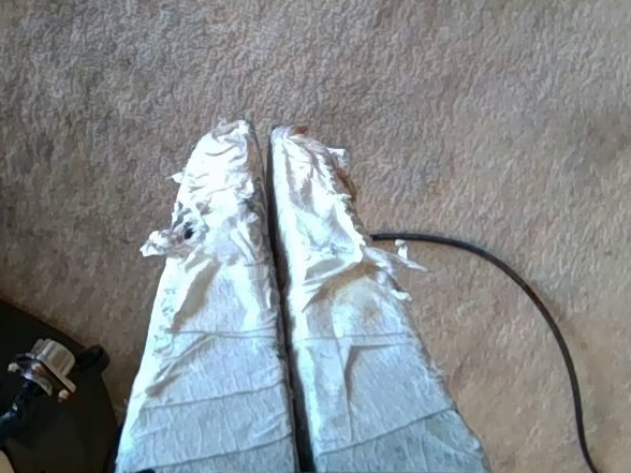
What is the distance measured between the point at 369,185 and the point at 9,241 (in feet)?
1.00

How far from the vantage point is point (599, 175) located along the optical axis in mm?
604

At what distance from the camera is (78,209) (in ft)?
1.80

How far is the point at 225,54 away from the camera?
52.1 cm

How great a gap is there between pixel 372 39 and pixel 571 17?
151 millimetres

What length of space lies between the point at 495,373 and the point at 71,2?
0.48 metres

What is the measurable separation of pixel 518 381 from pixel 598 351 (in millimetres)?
74

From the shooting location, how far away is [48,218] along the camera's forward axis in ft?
1.80

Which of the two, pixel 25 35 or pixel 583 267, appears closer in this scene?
pixel 25 35

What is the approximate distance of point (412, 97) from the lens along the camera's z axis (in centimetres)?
55.4

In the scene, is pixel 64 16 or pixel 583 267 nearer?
pixel 64 16

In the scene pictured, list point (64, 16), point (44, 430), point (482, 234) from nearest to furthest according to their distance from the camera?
point (44, 430), point (64, 16), point (482, 234)

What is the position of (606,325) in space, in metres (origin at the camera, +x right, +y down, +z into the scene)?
(0.249, 0.076, 0.660)

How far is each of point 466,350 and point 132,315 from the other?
11.64 inches

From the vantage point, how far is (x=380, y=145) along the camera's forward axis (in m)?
0.56

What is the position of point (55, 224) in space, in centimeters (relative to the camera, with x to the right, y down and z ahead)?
(-21.7, -0.9, 55.1)

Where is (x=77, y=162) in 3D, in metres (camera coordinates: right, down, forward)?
(-0.193, -0.059, 0.535)

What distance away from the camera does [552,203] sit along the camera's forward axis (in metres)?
0.61

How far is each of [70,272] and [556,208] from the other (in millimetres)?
409

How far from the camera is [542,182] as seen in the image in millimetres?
598

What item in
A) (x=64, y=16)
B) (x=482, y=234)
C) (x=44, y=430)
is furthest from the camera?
(x=482, y=234)

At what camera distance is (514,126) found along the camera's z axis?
576 mm

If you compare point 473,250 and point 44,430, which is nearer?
point 44,430
